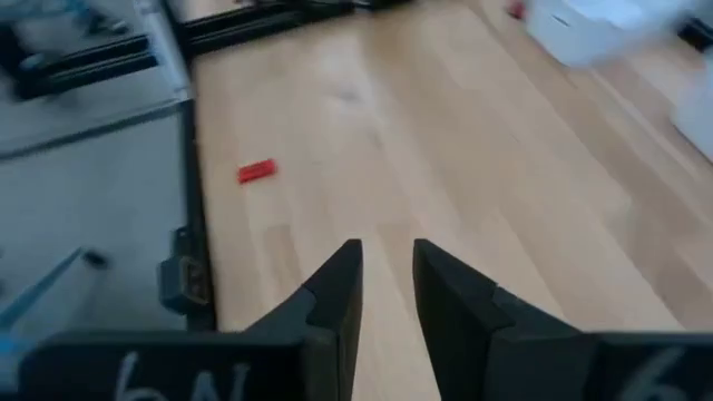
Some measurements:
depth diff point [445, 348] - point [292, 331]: 0.026 m
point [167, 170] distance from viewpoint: 0.506 m
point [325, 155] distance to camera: 0.485 m
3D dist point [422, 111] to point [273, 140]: 0.214 m
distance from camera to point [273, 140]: 0.509 m
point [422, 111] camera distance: 0.506 m
